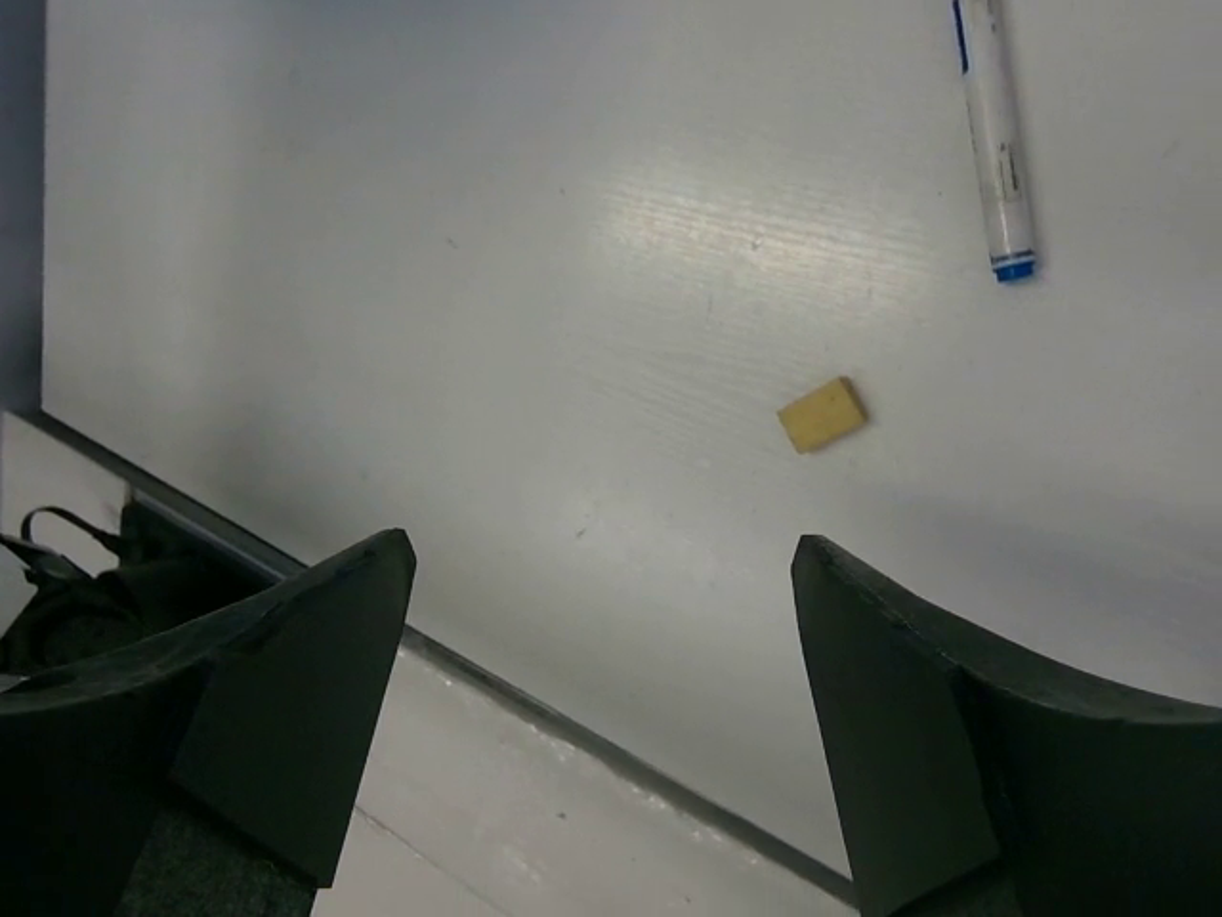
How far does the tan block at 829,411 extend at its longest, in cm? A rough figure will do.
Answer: Around 3 cm, longest side.
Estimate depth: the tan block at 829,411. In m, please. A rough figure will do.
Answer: Looks like 0.32 m.
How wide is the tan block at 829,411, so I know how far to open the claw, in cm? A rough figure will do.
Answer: 2 cm, roughly.
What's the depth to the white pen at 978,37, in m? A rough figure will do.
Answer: I'd estimate 0.28 m.
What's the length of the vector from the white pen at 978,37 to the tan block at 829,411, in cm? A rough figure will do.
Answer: About 15 cm apart.
